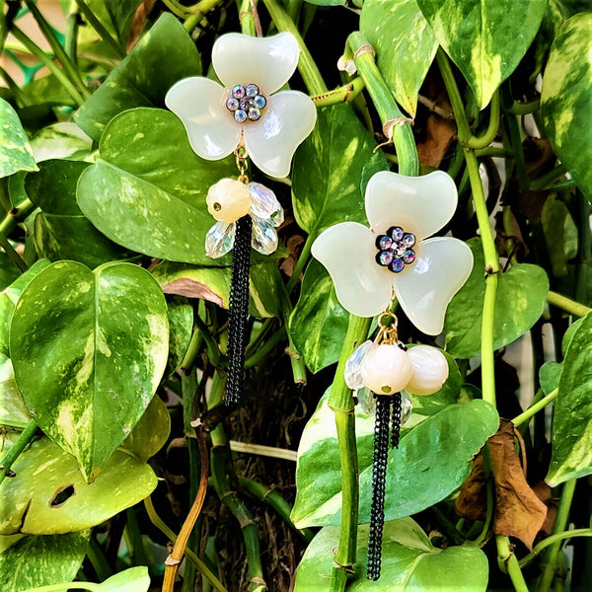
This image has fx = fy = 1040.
Along the viewing direction, how far away is the cream pearl bead at (386, 369)? Use mm. No need to be exact. Say it as you would aloud.
two hundred seventeen millimetres
Along the viewing direction, how far away is the white flower earring at (415, 292)? Use mm. No need to be exact. Say it as you would aloud.
two hundred twenty-eight millimetres
Along the viewing direction, how far away is the black chain tassel at (239, 310)? Use mm. No need to be exact. Say it as you would aloud.
two hundred fifty-four millimetres
Along the viewing direction, how far away is the earring at (248, 139)? Use mm. No need to be exact. Say it as you would aloud.
two hundred sixty millimetres
Along the viewing direction, how far away is the point at (590, 335)? Use mm. No need to be exact. Say it as you would aloud.
two hundred fifty-eight millimetres
Along the viewing direction, how far away is the point at (449, 42)? Use mm. No need to be exact. Say it as you would aloud.
two hundred thirty-two millimetres
Report the depth value at the point at (463, 413). Use mm. No need to be exact. Say it as you would aloud.
two hundred sixty-four millimetres
